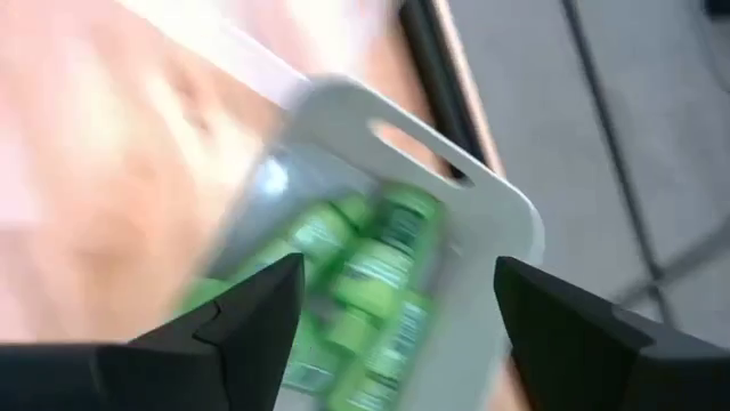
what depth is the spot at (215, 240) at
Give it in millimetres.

209 mm

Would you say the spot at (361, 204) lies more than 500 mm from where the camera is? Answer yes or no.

no

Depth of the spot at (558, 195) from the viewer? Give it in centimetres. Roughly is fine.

145 cm

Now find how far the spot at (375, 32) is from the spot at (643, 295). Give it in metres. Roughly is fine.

1.90 m

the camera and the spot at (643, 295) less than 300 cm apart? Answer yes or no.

yes

